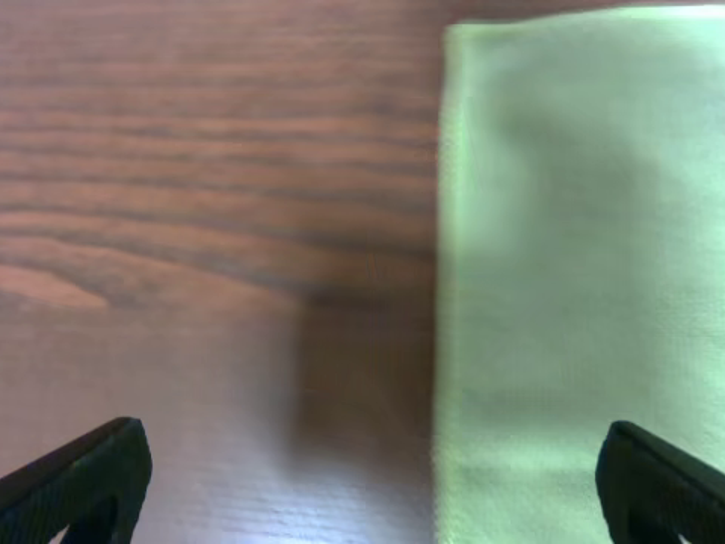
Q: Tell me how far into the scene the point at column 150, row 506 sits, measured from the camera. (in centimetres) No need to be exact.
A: About 16cm.
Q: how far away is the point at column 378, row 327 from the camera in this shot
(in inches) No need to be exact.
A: 7in, roughly.
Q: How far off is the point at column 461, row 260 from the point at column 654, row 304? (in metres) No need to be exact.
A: About 0.06m apart.
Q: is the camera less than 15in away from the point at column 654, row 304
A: Yep.
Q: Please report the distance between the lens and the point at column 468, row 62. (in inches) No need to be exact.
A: It's roughly 7in from the lens.
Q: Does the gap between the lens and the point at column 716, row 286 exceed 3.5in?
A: Yep.
